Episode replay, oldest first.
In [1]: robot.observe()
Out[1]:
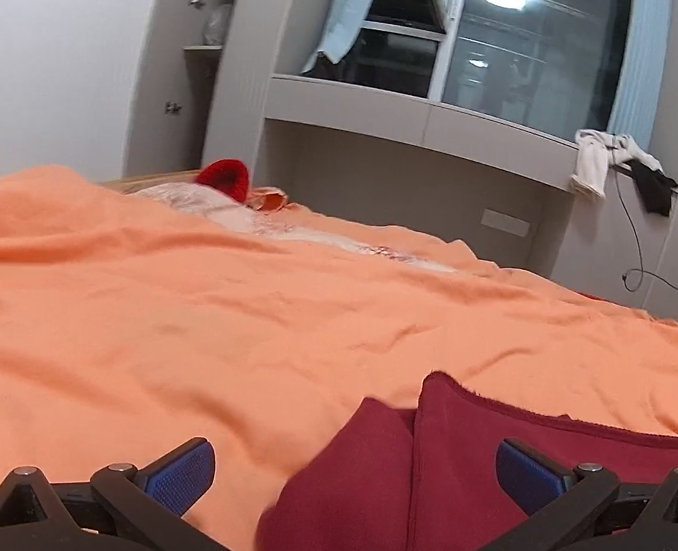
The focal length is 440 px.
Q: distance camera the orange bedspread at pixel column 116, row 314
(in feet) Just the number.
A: 1.1
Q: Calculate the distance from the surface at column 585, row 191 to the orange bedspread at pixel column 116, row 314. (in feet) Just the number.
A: 5.7
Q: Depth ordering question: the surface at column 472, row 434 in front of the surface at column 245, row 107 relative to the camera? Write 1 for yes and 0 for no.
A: 1
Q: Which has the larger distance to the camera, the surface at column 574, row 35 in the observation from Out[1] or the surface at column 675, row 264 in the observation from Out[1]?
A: surface at column 574, row 35 in the observation from Out[1]
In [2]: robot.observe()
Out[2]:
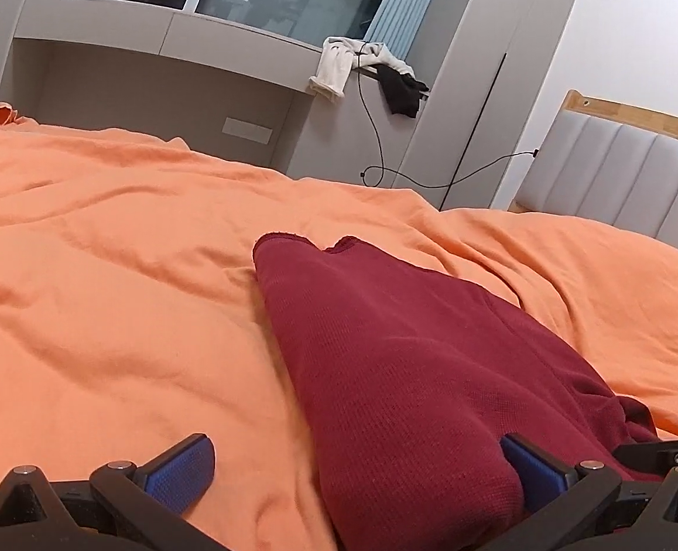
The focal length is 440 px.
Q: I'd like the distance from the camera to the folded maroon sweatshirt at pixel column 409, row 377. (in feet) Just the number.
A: 0.5
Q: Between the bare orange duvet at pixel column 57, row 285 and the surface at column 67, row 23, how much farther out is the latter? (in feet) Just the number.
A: 3.6
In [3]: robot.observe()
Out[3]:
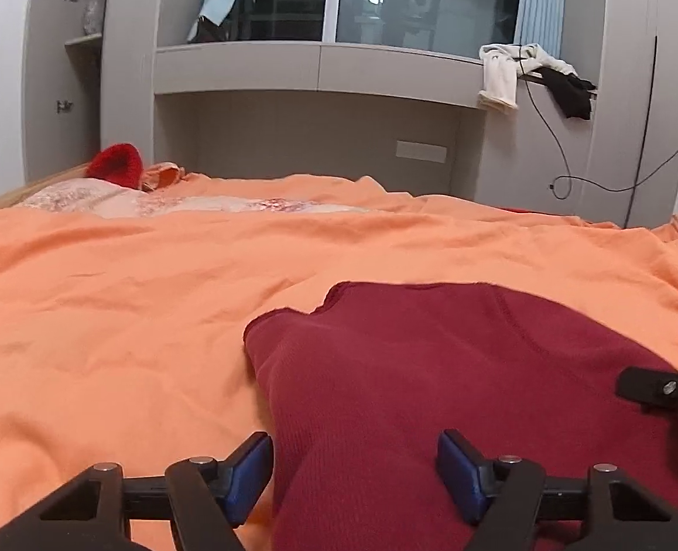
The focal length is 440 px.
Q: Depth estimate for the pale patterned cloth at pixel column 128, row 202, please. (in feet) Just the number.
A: 2.6
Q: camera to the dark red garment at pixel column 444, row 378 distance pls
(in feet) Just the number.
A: 0.6
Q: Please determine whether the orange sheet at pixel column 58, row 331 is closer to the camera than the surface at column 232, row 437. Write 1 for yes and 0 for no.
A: 0
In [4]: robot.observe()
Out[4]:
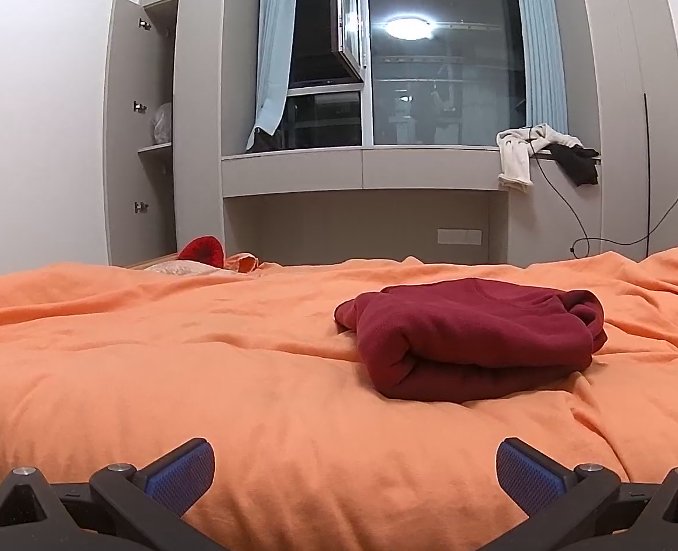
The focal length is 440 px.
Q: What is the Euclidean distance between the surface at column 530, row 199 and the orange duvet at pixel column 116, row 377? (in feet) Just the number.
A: 6.3
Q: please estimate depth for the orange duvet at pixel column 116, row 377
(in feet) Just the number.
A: 1.0
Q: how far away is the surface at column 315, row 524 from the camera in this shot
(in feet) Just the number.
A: 0.6
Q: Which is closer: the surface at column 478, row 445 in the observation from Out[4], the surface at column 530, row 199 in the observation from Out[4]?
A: surface at column 478, row 445 in the observation from Out[4]
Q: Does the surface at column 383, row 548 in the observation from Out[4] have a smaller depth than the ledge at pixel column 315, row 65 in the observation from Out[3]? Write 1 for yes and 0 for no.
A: 1
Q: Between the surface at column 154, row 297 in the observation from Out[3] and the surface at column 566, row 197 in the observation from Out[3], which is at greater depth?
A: surface at column 566, row 197 in the observation from Out[3]
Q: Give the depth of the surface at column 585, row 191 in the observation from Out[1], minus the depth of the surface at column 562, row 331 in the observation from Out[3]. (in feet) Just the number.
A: 4.2
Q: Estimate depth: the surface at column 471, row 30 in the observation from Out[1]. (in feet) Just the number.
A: 7.3
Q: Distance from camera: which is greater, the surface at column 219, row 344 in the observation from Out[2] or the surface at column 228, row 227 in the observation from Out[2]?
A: surface at column 228, row 227 in the observation from Out[2]
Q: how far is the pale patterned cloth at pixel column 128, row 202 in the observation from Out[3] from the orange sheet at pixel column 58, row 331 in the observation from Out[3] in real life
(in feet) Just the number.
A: 1.9
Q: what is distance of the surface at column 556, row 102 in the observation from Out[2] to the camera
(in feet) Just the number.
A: 5.9
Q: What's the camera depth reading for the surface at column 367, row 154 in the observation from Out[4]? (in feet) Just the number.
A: 6.5
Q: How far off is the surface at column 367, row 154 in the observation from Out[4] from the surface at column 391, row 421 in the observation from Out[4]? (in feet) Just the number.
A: 6.0
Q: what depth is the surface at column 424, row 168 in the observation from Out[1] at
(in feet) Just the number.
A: 7.3
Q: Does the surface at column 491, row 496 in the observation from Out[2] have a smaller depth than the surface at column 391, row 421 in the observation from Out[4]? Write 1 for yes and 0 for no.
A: 1
